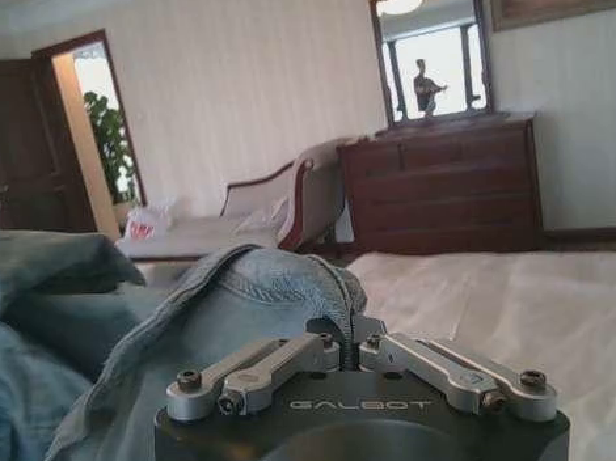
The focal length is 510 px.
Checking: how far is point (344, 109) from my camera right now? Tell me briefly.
Roughly 3.66 m.
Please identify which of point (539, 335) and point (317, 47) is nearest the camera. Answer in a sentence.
Point (539, 335) is in front.
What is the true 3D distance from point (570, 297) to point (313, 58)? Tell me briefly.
Estimated: 2.87 m.
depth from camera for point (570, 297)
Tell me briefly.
1.22 m or so.
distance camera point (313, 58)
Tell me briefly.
Approximately 3.64 m.
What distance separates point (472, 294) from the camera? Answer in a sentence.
Point (472, 294) sits about 1.31 m away.
